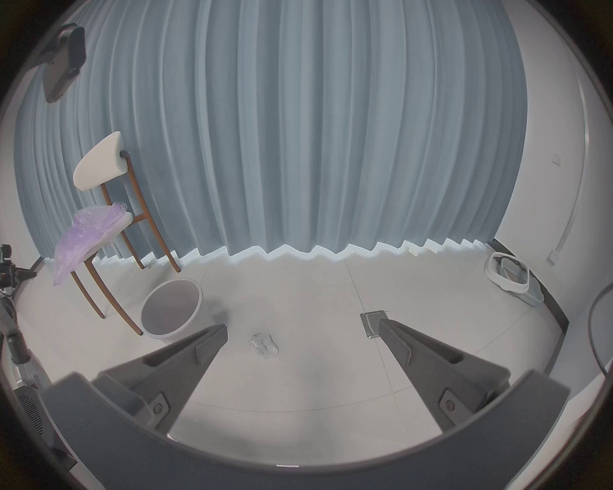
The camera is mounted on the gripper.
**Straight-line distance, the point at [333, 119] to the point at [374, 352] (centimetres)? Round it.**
around 93 centimeters

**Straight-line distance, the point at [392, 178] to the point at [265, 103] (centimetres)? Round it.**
around 68 centimeters

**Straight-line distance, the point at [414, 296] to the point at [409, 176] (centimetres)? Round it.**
around 60 centimeters

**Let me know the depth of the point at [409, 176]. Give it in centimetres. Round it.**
around 72 centimeters

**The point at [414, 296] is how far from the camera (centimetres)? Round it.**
around 69 centimeters

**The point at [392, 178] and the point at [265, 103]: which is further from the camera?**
the point at [392, 178]

